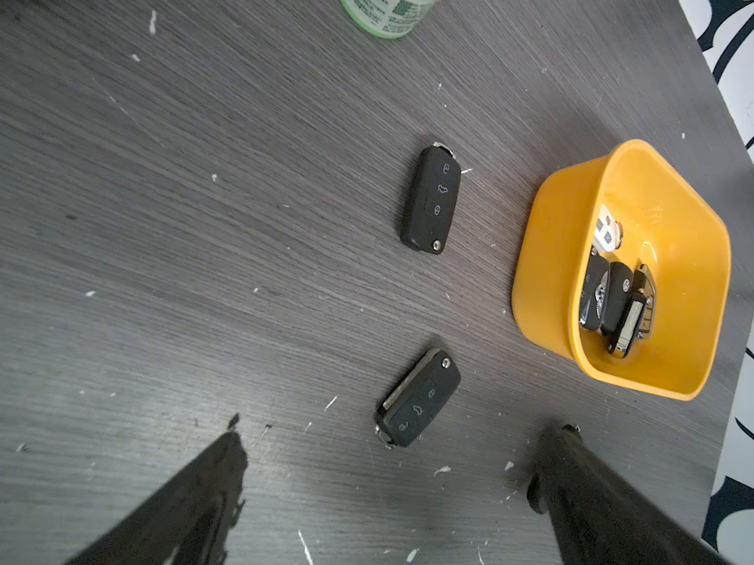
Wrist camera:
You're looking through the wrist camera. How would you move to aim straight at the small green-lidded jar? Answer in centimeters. right 0.4, up 12.7
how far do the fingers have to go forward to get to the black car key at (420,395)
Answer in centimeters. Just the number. 9.0
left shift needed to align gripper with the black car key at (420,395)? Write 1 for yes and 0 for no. 0
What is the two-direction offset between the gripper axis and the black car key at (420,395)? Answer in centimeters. right 2.1, down 7.4
